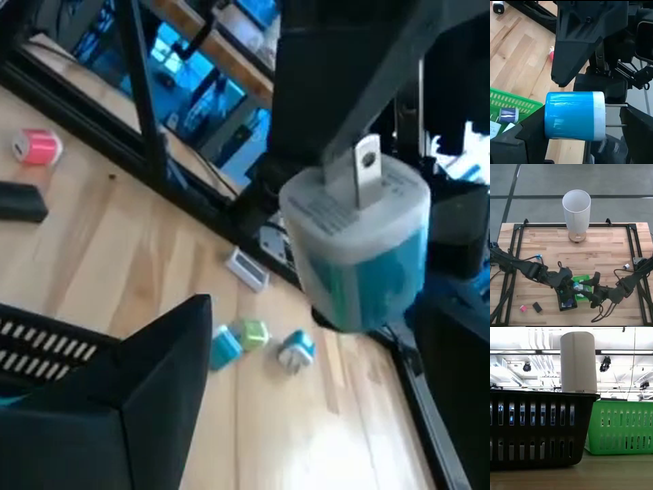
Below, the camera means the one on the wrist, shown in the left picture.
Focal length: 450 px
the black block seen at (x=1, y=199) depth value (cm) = 36.4
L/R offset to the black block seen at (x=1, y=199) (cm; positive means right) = -24.2
